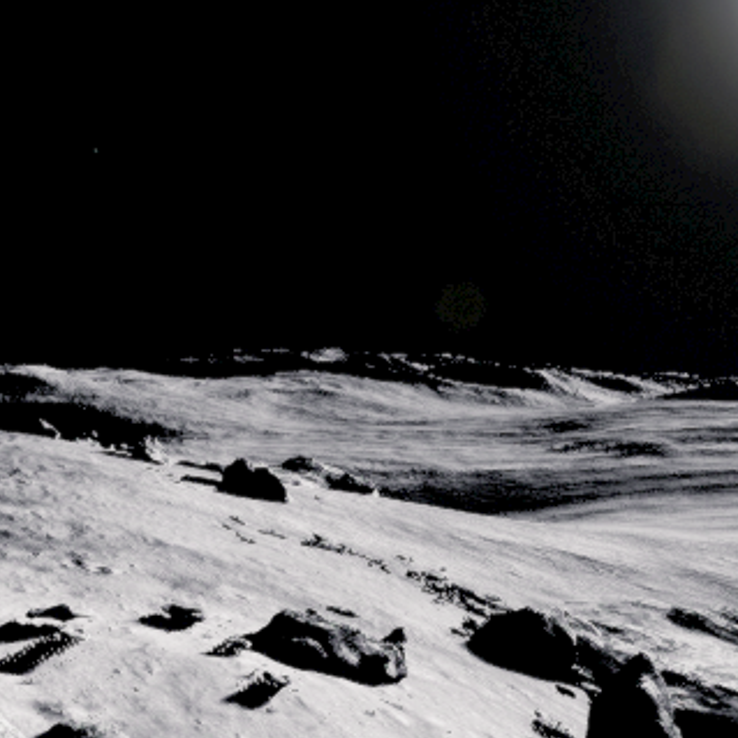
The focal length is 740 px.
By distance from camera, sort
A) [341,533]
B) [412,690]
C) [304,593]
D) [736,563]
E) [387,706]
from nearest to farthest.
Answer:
[387,706], [412,690], [304,593], [341,533], [736,563]

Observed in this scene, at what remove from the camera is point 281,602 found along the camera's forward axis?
75.2 ft

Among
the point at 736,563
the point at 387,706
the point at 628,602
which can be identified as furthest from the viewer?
the point at 736,563

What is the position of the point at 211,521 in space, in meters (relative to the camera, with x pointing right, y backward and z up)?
(-8.24, -37.90, -8.19)

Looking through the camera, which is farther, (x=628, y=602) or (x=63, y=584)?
(x=628, y=602)

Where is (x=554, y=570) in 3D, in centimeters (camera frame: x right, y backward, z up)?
(1259, -5048, -1412)

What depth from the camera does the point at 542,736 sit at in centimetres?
1642

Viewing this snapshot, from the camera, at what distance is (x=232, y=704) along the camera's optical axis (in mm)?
11424

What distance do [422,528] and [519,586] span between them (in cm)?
1533

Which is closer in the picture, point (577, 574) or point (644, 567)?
point (577, 574)

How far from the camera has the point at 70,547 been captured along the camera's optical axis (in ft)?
84.5

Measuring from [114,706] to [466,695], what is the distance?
9.73m

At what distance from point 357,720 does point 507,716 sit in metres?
6.33

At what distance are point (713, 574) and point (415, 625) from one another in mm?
41484

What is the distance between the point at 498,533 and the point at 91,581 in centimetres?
4701

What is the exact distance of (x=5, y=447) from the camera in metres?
55.9

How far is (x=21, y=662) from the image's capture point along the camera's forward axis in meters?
11.7

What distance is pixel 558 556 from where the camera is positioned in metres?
56.3

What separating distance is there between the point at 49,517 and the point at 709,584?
45.9 meters

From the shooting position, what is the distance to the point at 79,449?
62229 millimetres

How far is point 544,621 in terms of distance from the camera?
2599 cm

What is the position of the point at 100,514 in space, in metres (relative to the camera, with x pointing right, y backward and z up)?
(-12.33, -33.19, -6.89)

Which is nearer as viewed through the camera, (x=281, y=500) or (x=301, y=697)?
(x=301, y=697)
